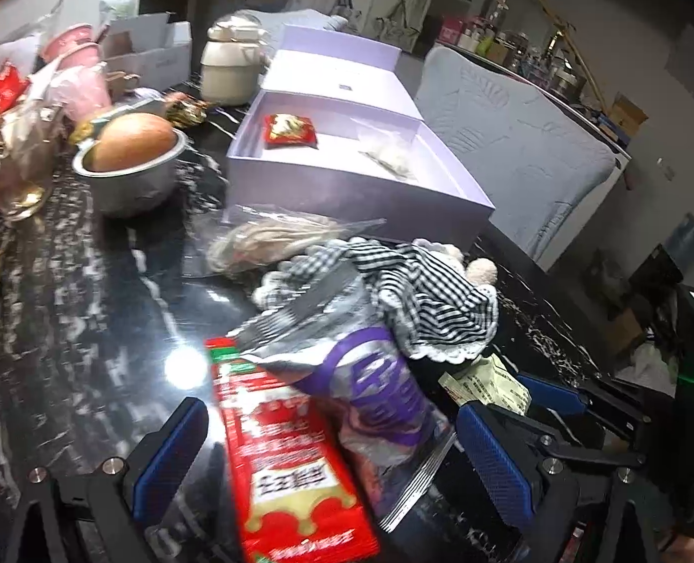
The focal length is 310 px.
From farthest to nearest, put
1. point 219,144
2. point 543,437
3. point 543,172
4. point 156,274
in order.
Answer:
point 543,172
point 219,144
point 156,274
point 543,437

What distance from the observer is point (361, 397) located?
102mm

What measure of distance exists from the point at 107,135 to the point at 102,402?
0.19 metres

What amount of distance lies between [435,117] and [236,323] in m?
0.60

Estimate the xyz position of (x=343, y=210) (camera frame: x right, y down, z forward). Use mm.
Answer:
(-2, -54, 232)

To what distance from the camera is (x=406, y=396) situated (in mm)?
107

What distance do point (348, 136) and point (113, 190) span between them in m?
0.31

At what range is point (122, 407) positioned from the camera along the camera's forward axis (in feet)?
0.39

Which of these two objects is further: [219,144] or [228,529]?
[219,144]

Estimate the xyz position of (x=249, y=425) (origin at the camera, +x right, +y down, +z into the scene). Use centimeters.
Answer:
(-4.5, 6.6, 12.5)

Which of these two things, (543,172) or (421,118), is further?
(543,172)

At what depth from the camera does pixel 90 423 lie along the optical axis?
0.10 metres

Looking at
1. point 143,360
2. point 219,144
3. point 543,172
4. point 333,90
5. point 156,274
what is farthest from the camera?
point 543,172

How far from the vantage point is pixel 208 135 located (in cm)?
33.3

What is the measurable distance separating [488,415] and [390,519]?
0.260ft

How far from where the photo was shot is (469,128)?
0.54 metres

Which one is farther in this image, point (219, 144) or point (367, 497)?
point (219, 144)

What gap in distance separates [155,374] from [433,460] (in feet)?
0.53

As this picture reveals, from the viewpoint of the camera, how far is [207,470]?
0.372 ft

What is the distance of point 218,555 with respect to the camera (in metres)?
0.09

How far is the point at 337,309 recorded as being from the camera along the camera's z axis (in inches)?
4.68

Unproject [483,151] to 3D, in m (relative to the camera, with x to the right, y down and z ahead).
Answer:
(0.274, -0.267, 0.537)

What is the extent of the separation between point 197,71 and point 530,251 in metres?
0.87
